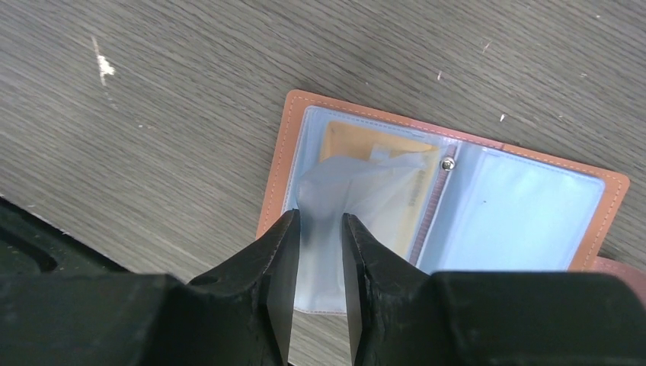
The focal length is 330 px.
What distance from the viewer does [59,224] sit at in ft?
0.62

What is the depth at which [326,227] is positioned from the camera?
0.16m

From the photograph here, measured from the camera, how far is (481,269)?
0.16 m

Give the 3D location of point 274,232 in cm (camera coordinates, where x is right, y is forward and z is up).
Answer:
(-1.8, 11.6, -1.7)

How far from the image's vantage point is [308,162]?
15.9 centimetres

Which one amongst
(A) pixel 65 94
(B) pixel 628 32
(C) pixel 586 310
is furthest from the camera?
(A) pixel 65 94

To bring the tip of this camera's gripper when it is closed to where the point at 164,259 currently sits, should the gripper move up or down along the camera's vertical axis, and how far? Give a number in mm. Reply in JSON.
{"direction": "down", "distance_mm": 26}

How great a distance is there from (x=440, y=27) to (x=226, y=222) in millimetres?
142

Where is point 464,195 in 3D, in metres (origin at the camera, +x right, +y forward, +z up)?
(0.064, 0.152, -0.005)

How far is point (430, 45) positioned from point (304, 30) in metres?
0.06

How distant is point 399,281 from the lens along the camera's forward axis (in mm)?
74

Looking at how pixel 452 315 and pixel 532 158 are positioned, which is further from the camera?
pixel 532 158

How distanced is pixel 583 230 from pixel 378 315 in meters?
0.14

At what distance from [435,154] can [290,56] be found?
8.2cm

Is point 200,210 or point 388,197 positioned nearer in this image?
point 388,197

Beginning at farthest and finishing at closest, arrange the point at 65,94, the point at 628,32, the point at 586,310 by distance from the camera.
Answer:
the point at 65,94
the point at 628,32
the point at 586,310

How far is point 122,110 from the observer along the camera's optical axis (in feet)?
0.56

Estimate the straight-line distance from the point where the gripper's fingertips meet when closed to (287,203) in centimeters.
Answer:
2.4

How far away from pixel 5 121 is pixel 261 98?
14.7 cm

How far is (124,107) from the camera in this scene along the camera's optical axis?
171 mm

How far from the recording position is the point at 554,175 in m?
0.15

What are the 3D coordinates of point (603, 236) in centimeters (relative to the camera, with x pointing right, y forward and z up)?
(13.1, 15.3, -2.5)

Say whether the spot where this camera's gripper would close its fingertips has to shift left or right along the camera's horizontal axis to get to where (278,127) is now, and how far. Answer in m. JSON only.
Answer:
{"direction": "left", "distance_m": 0.020}

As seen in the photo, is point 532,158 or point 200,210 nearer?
point 532,158

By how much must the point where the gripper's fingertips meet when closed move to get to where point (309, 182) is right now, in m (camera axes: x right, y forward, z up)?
(-0.004, 0.004, 0.018)

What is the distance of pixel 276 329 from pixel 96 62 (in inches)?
6.55

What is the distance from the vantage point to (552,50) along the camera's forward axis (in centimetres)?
14.2
